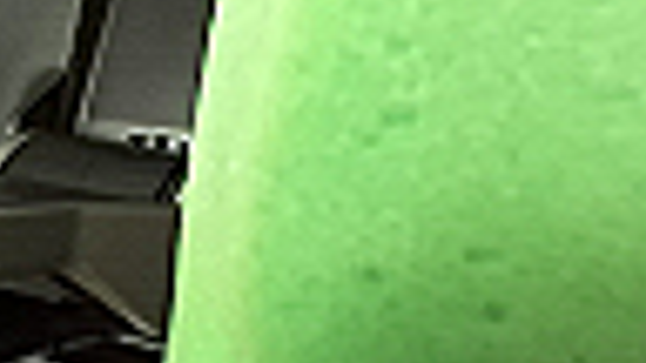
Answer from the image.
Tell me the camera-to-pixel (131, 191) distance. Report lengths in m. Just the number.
0.374

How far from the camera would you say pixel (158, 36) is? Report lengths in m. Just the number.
0.492

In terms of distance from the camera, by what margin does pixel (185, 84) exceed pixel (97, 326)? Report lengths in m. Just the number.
0.192

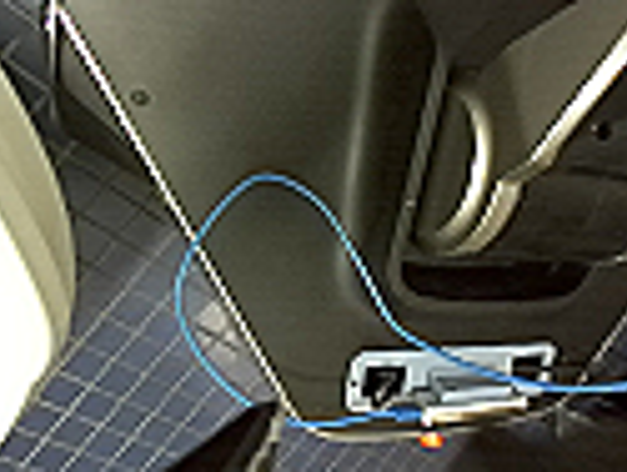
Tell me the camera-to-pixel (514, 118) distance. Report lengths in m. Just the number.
0.253

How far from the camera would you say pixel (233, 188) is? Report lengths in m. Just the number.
0.306

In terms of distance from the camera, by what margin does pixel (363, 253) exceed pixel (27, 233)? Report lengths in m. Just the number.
0.169

